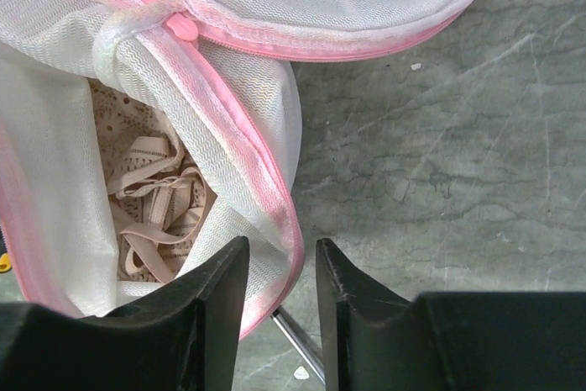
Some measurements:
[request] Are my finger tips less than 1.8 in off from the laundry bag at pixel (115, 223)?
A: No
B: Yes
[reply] A
